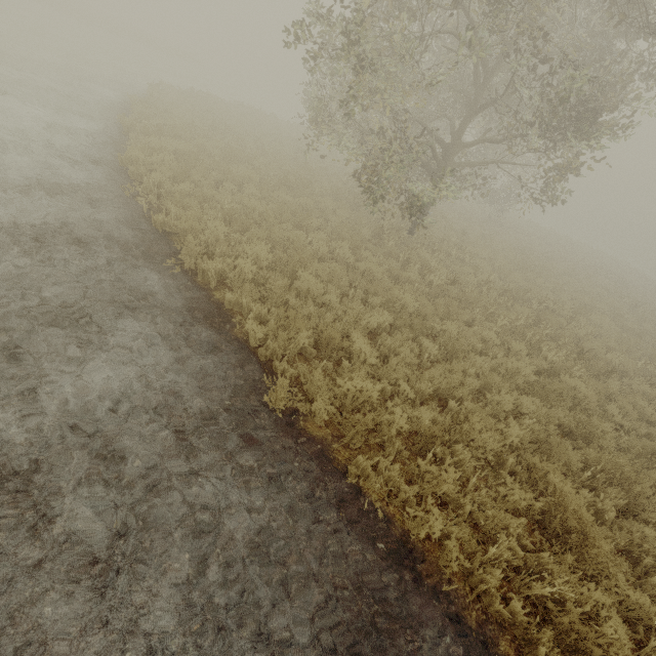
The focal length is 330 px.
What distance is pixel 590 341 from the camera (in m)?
10.8

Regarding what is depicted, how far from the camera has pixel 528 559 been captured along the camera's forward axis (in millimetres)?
3900

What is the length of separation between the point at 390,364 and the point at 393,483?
199 cm

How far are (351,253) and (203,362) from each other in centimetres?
598

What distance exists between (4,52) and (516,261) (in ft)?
84.1

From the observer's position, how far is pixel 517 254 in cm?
1777

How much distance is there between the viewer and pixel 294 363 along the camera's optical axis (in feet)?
17.7

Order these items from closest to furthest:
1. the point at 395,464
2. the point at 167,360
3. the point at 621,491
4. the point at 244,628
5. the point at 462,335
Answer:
1. the point at 244,628
2. the point at 395,464
3. the point at 167,360
4. the point at 621,491
5. the point at 462,335

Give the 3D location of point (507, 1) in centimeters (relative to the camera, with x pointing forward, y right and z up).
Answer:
(695, 381, 692)

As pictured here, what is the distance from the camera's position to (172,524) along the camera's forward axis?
124 inches

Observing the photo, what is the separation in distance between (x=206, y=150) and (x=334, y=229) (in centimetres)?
568

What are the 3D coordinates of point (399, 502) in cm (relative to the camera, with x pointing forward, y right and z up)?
(401, 87, -214)

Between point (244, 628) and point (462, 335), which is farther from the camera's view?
point (462, 335)

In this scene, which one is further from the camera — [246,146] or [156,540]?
[246,146]

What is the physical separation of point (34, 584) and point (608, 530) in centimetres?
665

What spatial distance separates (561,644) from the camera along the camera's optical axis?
3.34 metres

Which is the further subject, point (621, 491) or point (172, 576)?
point (621, 491)

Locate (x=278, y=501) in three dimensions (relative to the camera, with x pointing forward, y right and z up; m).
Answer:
(3.65, -0.55, -1.93)

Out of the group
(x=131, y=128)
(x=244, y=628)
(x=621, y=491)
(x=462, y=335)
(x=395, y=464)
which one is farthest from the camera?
(x=131, y=128)

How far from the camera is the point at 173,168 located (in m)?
8.96

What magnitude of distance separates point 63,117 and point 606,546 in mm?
16676

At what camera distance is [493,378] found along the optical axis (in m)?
6.55
